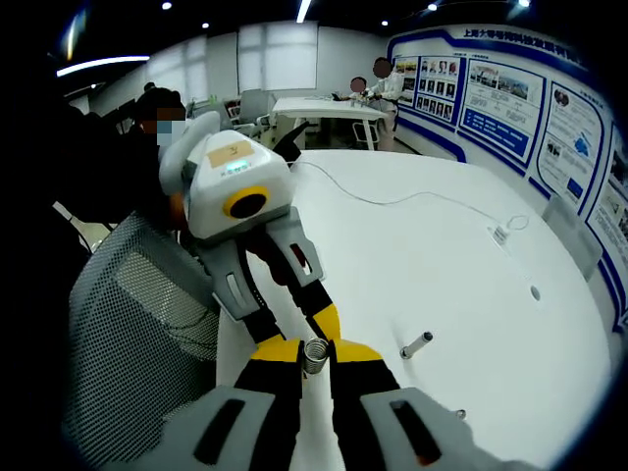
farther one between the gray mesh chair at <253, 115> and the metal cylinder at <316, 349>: the gray mesh chair
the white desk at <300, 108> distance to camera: 68.8 inches
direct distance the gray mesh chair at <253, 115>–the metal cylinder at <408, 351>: 112.6 inches
